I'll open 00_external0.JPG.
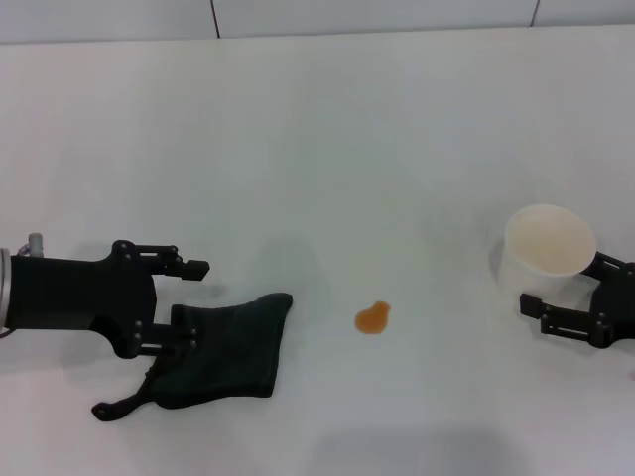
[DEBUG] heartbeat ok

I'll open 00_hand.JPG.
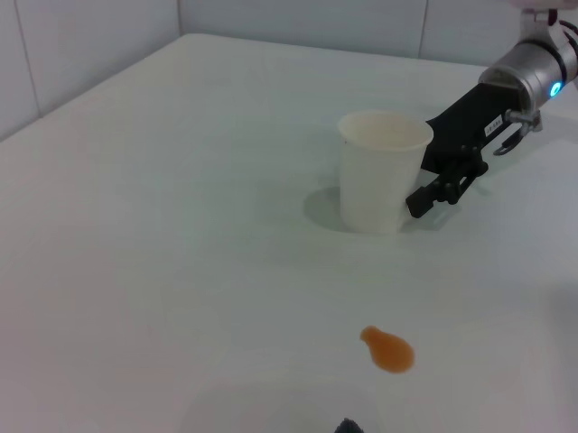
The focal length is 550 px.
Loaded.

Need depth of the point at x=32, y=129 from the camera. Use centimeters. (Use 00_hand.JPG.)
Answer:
Around 56.6 cm
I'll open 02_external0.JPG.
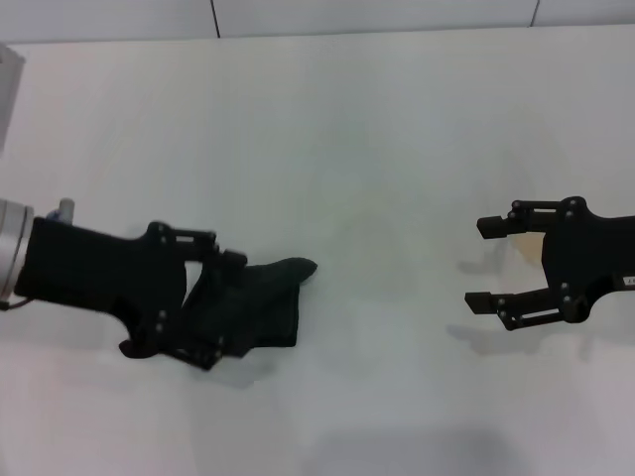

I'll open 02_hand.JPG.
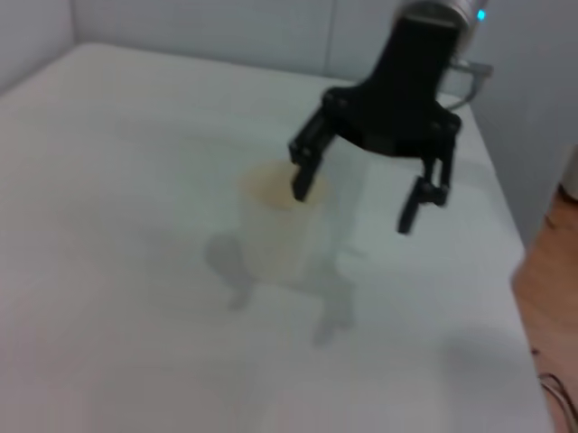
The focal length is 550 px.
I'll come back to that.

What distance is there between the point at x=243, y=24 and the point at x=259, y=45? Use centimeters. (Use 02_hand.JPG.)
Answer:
Around 3.7 cm
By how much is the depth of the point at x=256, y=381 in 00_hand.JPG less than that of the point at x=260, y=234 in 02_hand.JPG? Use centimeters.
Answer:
9.6 cm
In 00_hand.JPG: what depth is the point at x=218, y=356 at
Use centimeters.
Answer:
Around 32.3 cm
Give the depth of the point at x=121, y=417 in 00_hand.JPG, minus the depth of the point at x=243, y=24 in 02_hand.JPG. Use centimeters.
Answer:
-52.2 cm
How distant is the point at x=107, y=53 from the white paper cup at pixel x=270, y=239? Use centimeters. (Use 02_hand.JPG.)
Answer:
Around 54.5 cm
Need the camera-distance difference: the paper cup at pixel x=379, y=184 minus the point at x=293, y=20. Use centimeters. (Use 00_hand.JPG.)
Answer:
Around -44.4 cm
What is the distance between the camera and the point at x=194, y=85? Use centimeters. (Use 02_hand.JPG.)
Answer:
Around 75.8 cm
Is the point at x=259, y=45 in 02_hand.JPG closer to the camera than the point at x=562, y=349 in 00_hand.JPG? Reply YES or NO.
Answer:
NO
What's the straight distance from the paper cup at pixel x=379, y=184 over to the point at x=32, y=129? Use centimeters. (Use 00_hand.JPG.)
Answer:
Around 36.9 cm
